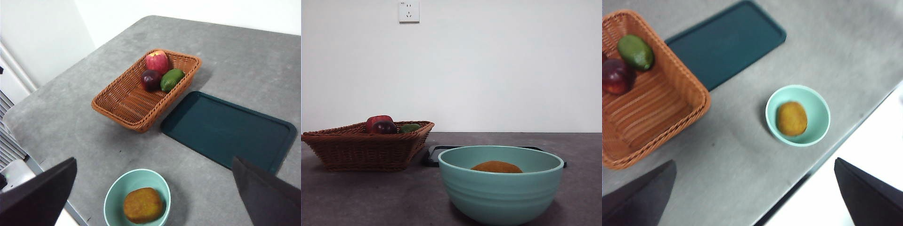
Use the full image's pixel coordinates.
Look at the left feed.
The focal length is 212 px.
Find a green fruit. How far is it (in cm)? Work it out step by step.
Location: (171, 79)
Endpoints: (161, 89), (180, 69)
Size in pixels = √((180 − 161)² + (89 − 69)²) = 28 px
True size ≈ 7.6 cm
Distance from the camera = focal length × true size ÷ size in pixels = 212 × 7.6 ÷ 28 = 57.5 cm
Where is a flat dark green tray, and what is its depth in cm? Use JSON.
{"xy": [226, 129], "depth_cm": 48.5}
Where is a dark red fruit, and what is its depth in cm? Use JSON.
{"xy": [150, 80], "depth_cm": 58.0}
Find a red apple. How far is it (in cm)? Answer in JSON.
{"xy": [157, 61], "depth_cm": 61.4}
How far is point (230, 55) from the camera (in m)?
0.67
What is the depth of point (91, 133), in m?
0.58
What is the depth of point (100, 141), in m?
0.55
